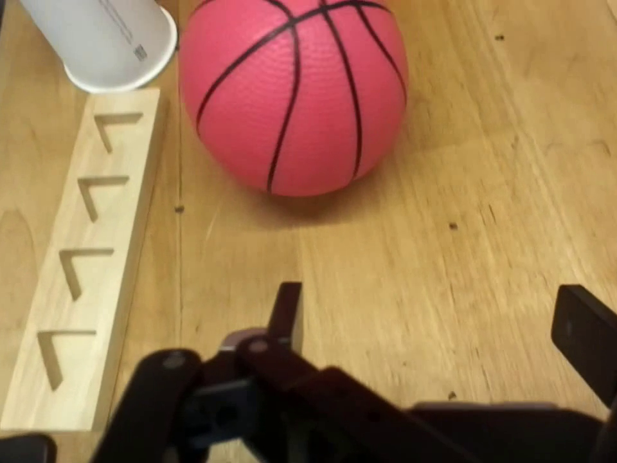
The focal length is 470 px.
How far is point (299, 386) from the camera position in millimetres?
93

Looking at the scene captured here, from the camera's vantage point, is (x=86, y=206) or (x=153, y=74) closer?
(x=86, y=206)

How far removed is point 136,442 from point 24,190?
30.5 cm

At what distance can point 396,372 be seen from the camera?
245 millimetres

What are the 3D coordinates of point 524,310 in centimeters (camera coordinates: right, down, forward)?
(11.5, 4.2, 24.4)

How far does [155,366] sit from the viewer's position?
107 millimetres

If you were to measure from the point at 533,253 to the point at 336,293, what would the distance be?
112mm

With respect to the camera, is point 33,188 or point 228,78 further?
point 33,188

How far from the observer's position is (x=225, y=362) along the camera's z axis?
0.117 meters

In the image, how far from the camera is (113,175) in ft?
1.019

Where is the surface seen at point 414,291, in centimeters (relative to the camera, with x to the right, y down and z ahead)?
(5.9, 3.4, 25.9)

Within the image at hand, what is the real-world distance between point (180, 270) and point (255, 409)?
0.616ft

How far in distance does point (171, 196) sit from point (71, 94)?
0.127m

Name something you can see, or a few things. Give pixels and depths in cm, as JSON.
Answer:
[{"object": "notched wooden strip", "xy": [73, 254], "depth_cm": 29.6}, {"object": "white cup", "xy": [115, 44], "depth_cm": 33.3}]

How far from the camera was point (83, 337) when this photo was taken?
27.4 cm

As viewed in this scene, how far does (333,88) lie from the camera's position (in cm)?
21.1

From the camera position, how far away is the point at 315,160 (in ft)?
0.754

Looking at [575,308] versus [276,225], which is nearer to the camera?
[575,308]
